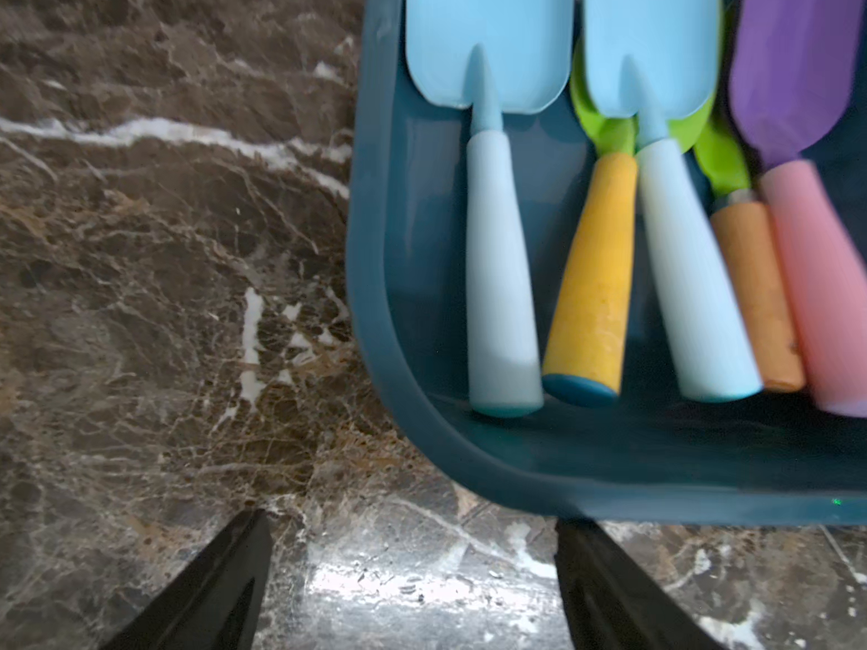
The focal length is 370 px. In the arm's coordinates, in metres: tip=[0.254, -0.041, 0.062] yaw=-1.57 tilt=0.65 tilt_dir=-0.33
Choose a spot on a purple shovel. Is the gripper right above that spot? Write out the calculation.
Purple shovel: pixel (799, 25)
Going straight down, the gripper lands at: (380, 474)
Error right in the picture ≈ 0.197 m
Error up in the picture ≈ 0.192 m
Picture right, in the arm's axes = (cos(yaw), sin(yaw)) = (cos(-1.57), sin(-1.57)) = (0.001, -1.000)
Picture up, in the arm's axes = (-sin(yaw), cos(yaw)) = (1.000, 0.001)
Move = error right * picture right + error up * picture up = 0.197 * (0.001, -1.000) + 0.192 * (1.000, 0.001) = (0.192, -0.197) m
Goal = tip + move = (0.254, -0.041) + (0.192, -0.197) = (0.446, -0.238) m
Length of the move = sqrt(0.192^2 + (-0.197)^2) = 0.275 m
Lined up (within 0.02 m)? 0.275 >= 0.02, so no
